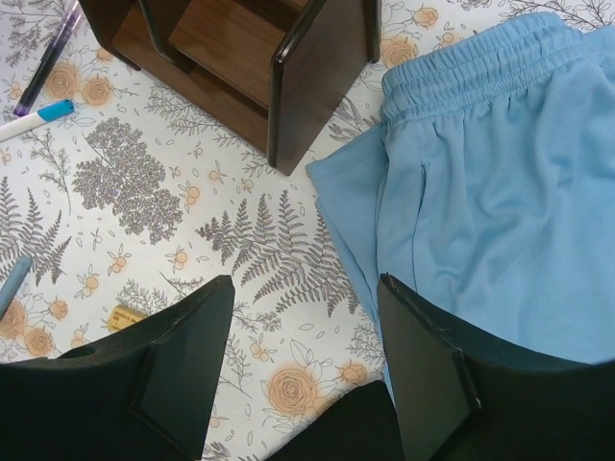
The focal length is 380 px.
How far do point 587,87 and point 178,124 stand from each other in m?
0.315

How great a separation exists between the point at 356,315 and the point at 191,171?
19.4 cm

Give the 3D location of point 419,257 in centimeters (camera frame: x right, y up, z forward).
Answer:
(8.4, -1.8, 28.5)

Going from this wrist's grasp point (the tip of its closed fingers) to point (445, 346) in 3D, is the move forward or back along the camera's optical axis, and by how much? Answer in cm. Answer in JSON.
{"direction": "back", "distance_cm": 7.1}

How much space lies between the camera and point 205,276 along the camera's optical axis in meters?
0.338

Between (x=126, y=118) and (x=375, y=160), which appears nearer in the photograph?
(x=375, y=160)

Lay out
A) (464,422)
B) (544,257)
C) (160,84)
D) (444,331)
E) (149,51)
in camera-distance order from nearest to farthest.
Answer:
(464,422), (444,331), (544,257), (149,51), (160,84)

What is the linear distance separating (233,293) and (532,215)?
21.4cm

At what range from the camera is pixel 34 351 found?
36.3 centimetres

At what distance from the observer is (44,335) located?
362 millimetres

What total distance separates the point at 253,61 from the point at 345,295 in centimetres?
19.2

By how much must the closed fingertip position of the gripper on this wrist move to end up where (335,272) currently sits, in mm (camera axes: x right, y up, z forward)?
(25, -13, 171)

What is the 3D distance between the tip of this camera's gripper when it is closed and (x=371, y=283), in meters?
0.161

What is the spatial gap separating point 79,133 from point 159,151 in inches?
3.42

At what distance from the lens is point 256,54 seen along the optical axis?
24.4 centimetres

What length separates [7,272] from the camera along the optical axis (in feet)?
1.214

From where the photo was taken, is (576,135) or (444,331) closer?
(444,331)

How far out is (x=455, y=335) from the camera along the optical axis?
0.085m

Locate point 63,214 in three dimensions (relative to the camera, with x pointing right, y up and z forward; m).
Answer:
(-0.236, 0.019, 0.361)

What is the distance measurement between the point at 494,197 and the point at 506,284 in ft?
0.217

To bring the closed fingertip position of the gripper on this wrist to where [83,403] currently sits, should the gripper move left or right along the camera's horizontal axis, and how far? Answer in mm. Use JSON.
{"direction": "left", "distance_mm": 30}

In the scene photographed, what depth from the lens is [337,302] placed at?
1.047 feet

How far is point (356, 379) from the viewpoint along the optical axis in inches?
12.41

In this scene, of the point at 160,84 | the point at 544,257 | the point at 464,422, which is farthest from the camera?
the point at 160,84

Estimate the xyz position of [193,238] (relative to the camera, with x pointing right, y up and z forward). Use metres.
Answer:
(-0.103, -0.004, 0.340)

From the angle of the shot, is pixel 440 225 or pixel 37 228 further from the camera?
pixel 37 228

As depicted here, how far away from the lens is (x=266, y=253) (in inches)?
12.98
